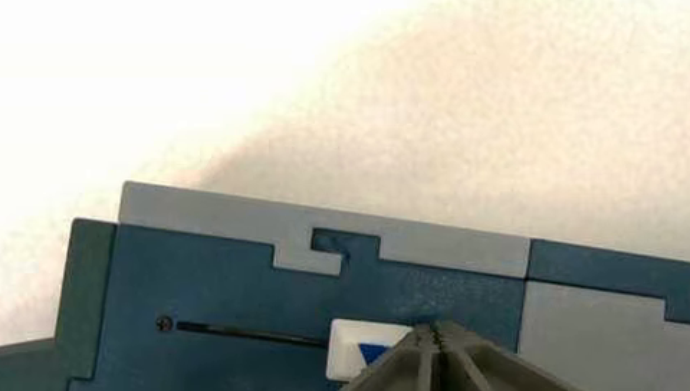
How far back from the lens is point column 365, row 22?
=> ~24.5 centimetres
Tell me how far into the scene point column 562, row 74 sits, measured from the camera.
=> ~24.4 centimetres
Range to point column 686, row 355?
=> ~14.9 centimetres
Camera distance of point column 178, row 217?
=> ~15.0 centimetres
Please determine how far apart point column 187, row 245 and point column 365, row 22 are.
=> ~13.1 centimetres
